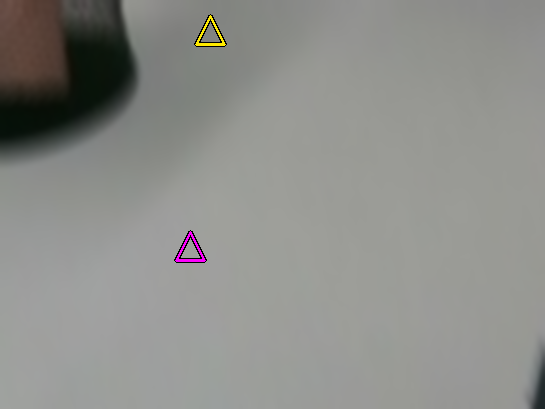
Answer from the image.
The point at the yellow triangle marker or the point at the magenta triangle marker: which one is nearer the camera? the point at the magenta triangle marker
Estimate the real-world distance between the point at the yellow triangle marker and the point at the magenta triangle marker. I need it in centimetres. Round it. roughly 14 cm
